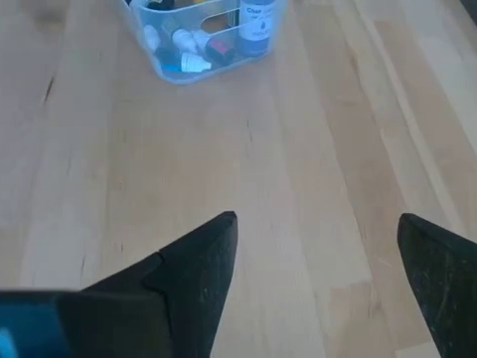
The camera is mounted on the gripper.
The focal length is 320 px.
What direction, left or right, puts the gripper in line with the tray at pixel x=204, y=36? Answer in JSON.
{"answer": "left"}

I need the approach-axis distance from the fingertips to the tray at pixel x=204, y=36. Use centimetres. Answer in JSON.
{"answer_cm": 19.5}

